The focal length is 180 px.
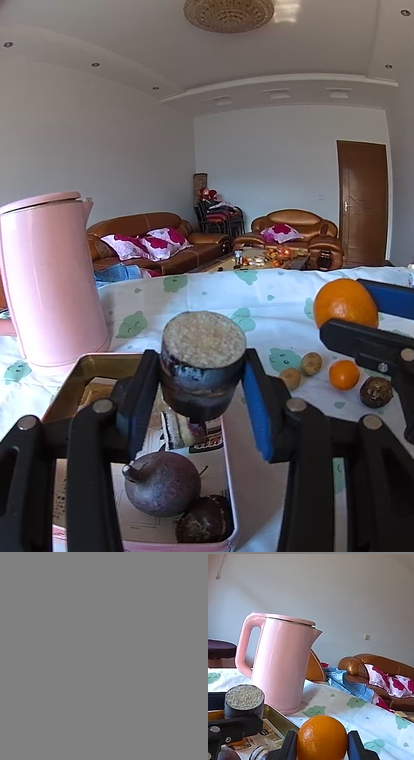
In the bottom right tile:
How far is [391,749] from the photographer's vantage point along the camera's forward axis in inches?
12.76

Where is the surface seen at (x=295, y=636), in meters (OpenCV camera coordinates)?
(-0.033, -0.044, 0.386)

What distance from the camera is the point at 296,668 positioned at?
40.5 centimetres

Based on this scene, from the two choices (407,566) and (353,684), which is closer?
(353,684)

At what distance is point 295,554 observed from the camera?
231.6 centimetres

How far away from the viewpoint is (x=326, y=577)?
2.536 meters

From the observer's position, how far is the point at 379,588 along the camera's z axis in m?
2.836

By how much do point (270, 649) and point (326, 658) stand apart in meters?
2.423

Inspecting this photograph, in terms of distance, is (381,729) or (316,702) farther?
(316,702)

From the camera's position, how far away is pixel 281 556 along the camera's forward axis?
7.437 ft

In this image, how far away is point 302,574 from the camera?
2417mm

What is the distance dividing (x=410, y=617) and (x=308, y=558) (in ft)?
7.337

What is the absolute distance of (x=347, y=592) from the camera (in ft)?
8.799

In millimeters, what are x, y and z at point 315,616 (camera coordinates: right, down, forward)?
(66, -601, 2611)

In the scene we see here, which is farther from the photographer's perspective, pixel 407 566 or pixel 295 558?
pixel 407 566

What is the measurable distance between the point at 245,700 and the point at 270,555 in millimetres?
2614

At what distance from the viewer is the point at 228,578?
2104 millimetres

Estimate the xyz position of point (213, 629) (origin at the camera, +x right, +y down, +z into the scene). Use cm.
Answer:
(-133.4, -42.4, 218.1)

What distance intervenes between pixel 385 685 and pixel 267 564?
238.4cm

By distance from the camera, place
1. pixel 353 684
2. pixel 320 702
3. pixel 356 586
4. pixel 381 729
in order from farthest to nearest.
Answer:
pixel 356 586
pixel 353 684
pixel 320 702
pixel 381 729

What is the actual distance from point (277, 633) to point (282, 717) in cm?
17.7

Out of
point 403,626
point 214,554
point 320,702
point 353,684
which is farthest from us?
point 403,626

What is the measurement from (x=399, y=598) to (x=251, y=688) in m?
3.538
